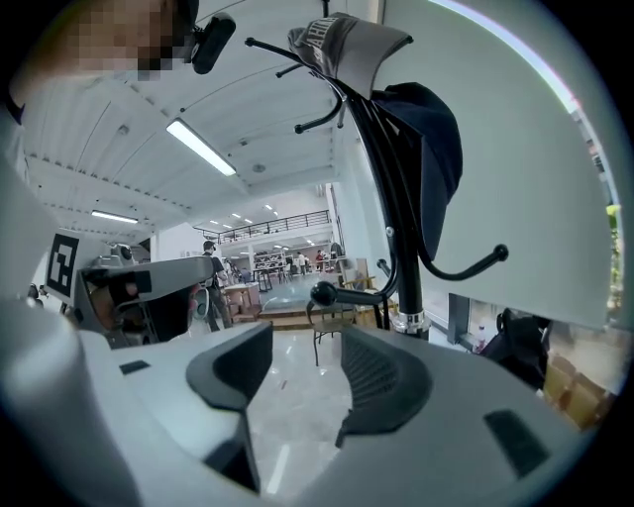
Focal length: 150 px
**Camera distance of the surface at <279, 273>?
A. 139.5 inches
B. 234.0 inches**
A

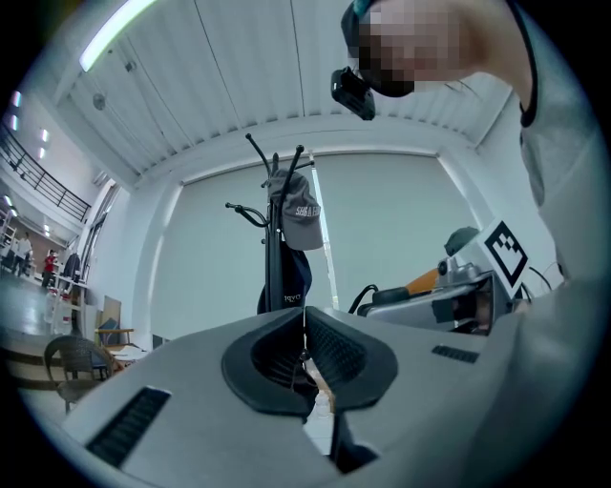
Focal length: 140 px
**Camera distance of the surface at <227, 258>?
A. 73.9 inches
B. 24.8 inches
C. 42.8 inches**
C

